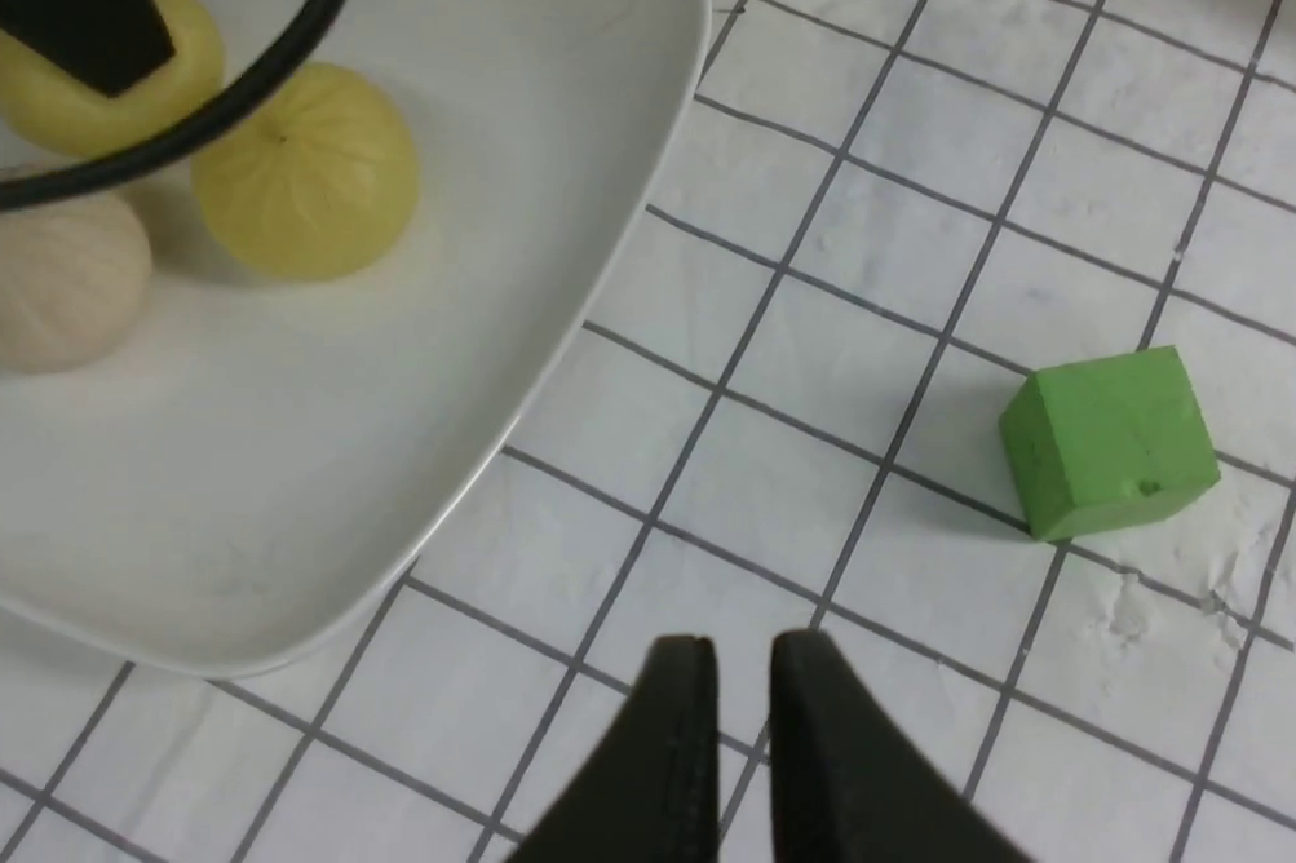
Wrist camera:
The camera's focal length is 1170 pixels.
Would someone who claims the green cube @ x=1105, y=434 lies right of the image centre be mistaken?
no
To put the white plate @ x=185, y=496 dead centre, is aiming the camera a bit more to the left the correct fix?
yes
